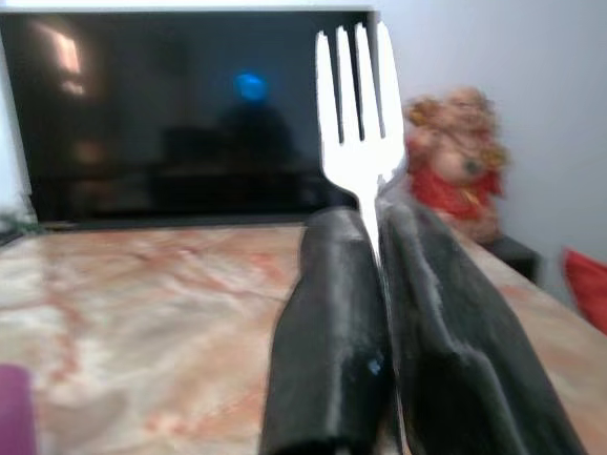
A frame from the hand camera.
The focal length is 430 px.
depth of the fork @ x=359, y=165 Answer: Its depth is about 111 mm.
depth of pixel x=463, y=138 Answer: Its depth is about 1278 mm.
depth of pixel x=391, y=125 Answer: Its depth is about 118 mm.
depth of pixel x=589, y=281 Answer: Its depth is about 827 mm.
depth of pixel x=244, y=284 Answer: Its depth is about 610 mm.
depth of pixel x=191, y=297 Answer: Its depth is about 572 mm.
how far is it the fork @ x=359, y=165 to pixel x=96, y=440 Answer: I'd say 327 mm.
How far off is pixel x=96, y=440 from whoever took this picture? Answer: I'd say 324 mm.
